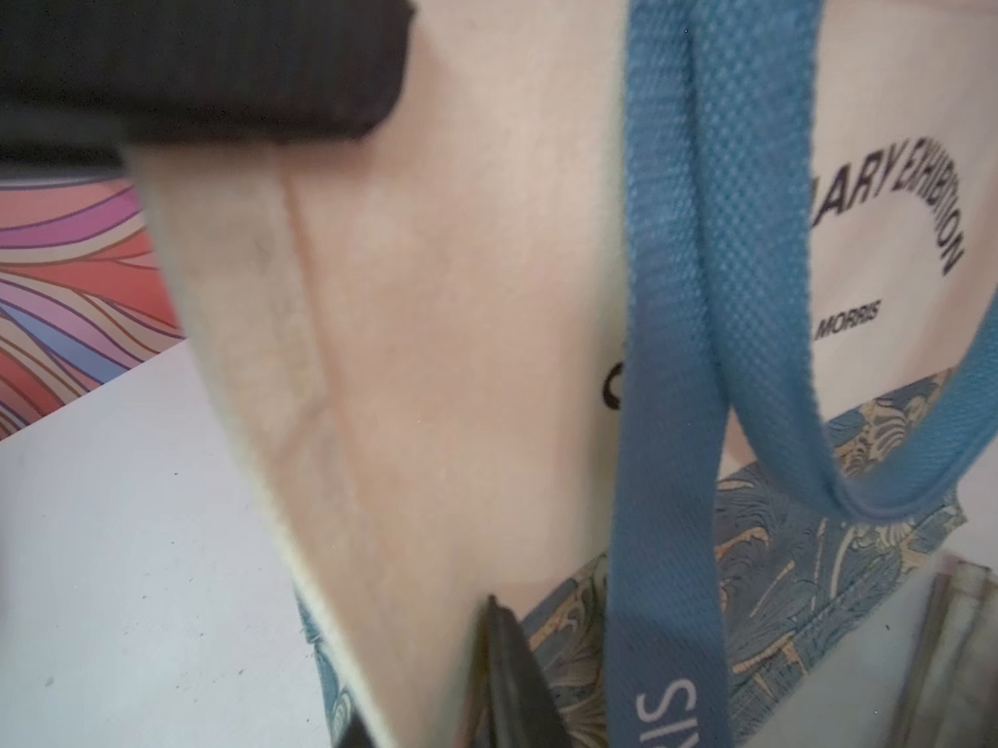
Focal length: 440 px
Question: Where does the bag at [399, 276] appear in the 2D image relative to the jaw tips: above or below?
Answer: above

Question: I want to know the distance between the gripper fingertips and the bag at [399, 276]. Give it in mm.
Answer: 72

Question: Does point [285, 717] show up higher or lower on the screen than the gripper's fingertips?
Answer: lower

